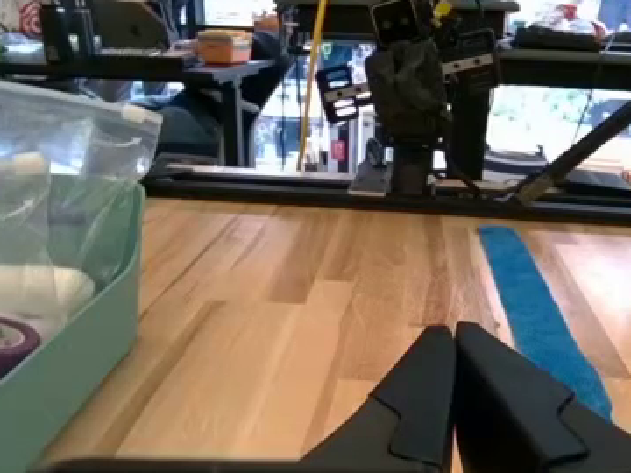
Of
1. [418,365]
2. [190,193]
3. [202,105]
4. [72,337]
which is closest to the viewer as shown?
[418,365]

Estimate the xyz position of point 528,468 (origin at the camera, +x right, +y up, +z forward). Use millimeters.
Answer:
(23, -25, 57)

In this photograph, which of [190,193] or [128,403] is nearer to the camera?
[128,403]

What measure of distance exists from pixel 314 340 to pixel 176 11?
2593mm

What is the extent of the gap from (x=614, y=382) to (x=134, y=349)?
1.120 ft

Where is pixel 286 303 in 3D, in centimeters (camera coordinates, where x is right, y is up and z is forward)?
(-2.2, -5.6, 47.6)

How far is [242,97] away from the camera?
2.473 metres

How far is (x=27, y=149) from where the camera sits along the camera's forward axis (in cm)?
41.2

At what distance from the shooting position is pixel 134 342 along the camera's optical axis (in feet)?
1.416

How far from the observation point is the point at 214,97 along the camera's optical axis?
251.2 centimetres

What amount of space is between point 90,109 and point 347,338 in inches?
9.88

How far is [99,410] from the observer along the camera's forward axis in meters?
0.363

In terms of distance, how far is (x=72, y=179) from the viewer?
16.12 inches

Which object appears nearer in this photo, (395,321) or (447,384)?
(447,384)

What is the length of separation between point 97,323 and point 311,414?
14.6cm

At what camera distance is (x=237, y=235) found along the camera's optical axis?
613 mm

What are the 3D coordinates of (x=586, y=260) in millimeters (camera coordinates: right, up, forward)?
(276, -24, 548)

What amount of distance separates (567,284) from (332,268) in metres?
0.219

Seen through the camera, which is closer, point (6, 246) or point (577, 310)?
point (6, 246)

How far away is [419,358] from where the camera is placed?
0.282 ft

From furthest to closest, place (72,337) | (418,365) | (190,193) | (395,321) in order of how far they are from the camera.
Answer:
1. (190,193)
2. (395,321)
3. (72,337)
4. (418,365)

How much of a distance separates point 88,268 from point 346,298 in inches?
7.80

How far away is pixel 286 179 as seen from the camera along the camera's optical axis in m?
0.775
